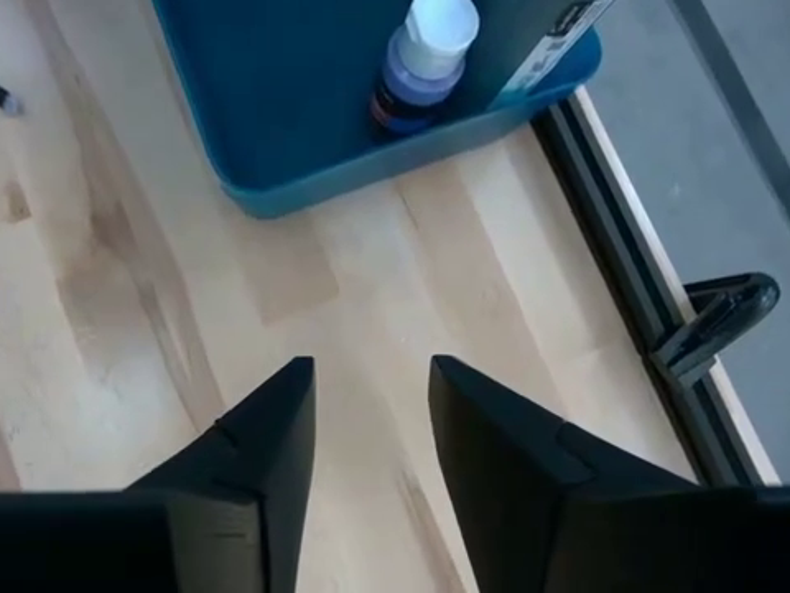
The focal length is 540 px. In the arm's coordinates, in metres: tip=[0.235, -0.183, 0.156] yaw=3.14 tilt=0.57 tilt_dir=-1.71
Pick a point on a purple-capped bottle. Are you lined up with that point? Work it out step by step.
Purple-capped bottle: at (432, 40)
Spot straight below the gripper: (326, 397)
Gap right in the image ≈ 0.031 m
Gap up in the image ≈ 0.127 m
Image right, in the arm's axes = (cos(yaw), sin(yaw)) = (cos(3.14), sin(3.14)) = (-1.000, 0.002)
Image up, in the arm's axes = (-sin(yaw), cos(yaw)) = (-0.002, -1.000)
Move = gap right × image right + gap up × image up = 0.031 × (-1.000, 0.002) + 0.127 × (-0.002, -1.000) = (-0.031, -0.127) m
Target = tip + move = (0.235, -0.183) + (-0.031, -0.127) = (0.204, -0.310) m
Distance to move = √((-0.031)² + (-0.127)²) = 0.131 m
Lined up (within 0.02 m)? 0.131 ≥ 0.02, so no
